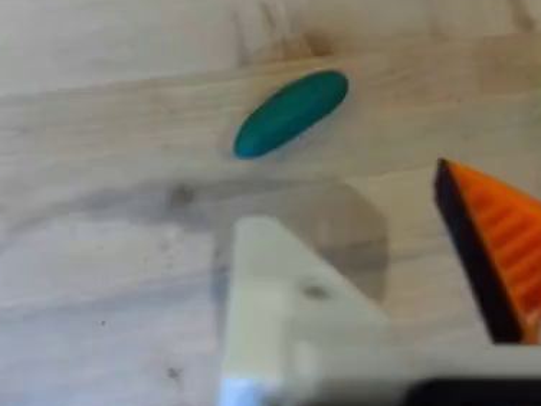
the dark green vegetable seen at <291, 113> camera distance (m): 0.352
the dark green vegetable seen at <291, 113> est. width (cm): 3.2
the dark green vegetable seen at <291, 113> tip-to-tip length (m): 0.092
